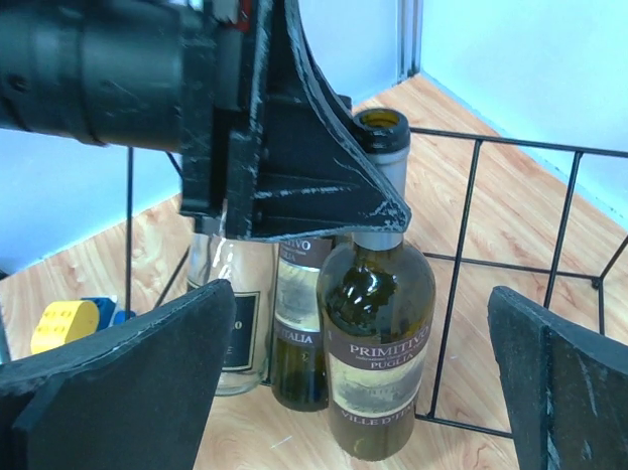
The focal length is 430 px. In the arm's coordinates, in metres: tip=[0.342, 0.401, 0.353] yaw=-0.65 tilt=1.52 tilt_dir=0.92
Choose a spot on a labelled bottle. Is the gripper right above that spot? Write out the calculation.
Labelled bottle: pixel (376, 277)
Where the gripper would land: (379, 443)
Offset right in the picture ≈ 0.003 m
Offset up in the picture ≈ 0.052 m
Picture right, in the arm's axes = (cos(yaw), sin(yaw)) = (cos(-0.65), sin(-0.65)) = (0.796, -0.605)
Picture up, in the arm's axes = (-sin(yaw), cos(yaw)) = (0.605, 0.796)
Move = offset right × picture right + offset up × picture up = 0.003 × (0.796, -0.605) + 0.052 × (0.605, 0.796) = (0.034, 0.040) m
Goal = tip + move = (0.342, 0.401) + (0.034, 0.040) = (0.376, 0.441) m
Distance to move = √(0.034² + 0.040²) = 0.052 m
Lined up (within 0.02 m)? 0.052 ≥ 0.02, so no
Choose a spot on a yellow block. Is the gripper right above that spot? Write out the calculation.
Yellow block: pixel (71, 316)
Where the gripper would land: (379, 443)
Offset right in the picture ≈ -0.307 m
Offset up in the picture ≈ 0.118 m
Picture right, in the arm's axes = (cos(yaw), sin(yaw)) = (cos(-0.65), sin(-0.65)) = (0.796, -0.605)
Picture up, in the arm's axes = (-sin(yaw), cos(yaw)) = (0.605, 0.796)
Move = offset right × picture right + offset up × picture up = -0.307 × (0.796, -0.605) + 0.118 × (0.605, 0.796) = (-0.173, 0.280) m
Goal = tip + move = (0.342, 0.401) + (-0.173, 0.280) = (0.169, 0.681) m
Distance to move = √((-0.173)² + 0.280²) = 0.329 m
Lined up (within 0.02 m)? 0.329 ≥ 0.02, so no
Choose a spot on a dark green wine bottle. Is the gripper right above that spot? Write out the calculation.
Dark green wine bottle: pixel (299, 384)
Where the gripper would land: (379, 443)
Offset right in the picture ≈ -0.073 m
Offset up in the picture ≈ 0.055 m
Picture right, in the arm's axes = (cos(yaw), sin(yaw)) = (cos(-0.65), sin(-0.65)) = (0.796, -0.605)
Picture up, in the arm's axes = (-sin(yaw), cos(yaw)) = (0.605, 0.796)
Move = offset right × picture right + offset up × picture up = -0.073 × (0.796, -0.605) + 0.055 × (0.605, 0.796) = (-0.025, 0.088) m
Goal = tip + move = (0.342, 0.401) + (-0.025, 0.088) = (0.317, 0.489) m
Distance to move = √((-0.025)² + 0.088²) = 0.091 m
Lined up (within 0.02 m)? 0.091 ≥ 0.02, so no
